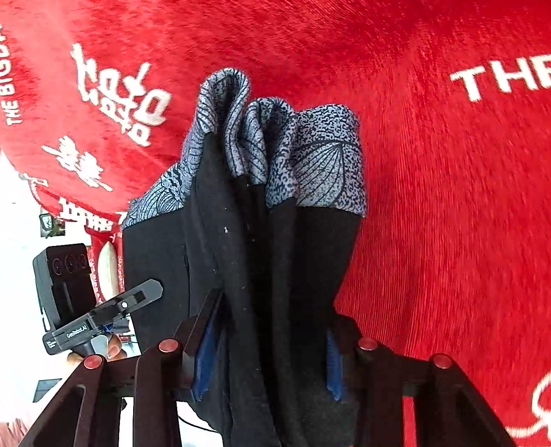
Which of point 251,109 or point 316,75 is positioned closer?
point 251,109

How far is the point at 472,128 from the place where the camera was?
4.56 inches

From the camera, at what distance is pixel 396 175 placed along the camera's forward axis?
0.159 meters

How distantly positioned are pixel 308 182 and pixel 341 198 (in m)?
0.015

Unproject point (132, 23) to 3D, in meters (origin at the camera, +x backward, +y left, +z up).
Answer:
(-0.129, 0.104, 0.148)

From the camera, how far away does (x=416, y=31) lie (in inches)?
4.74

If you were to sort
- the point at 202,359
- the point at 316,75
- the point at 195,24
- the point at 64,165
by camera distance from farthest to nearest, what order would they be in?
the point at 64,165, the point at 316,75, the point at 195,24, the point at 202,359

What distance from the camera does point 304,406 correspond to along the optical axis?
10.1 centimetres

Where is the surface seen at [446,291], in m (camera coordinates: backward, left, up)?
(-0.123, -0.098, -0.038)

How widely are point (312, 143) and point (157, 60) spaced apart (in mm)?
155

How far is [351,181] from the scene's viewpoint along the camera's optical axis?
0.350ft

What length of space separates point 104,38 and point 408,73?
0.782 feet

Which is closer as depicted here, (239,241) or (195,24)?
(239,241)

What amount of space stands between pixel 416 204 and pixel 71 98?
1.324 feet

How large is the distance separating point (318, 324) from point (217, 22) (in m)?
0.183

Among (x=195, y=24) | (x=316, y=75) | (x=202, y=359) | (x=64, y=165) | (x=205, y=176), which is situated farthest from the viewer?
(x=64, y=165)

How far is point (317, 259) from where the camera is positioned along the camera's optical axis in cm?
10.8

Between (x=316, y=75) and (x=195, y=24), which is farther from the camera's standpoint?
(x=316, y=75)

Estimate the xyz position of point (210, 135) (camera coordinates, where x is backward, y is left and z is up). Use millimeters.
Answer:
(-95, 25, 34)

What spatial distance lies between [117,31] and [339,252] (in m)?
0.223

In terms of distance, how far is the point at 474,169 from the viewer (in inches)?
4.56

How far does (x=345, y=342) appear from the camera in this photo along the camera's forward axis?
84 millimetres

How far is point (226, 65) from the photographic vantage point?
17.0 centimetres
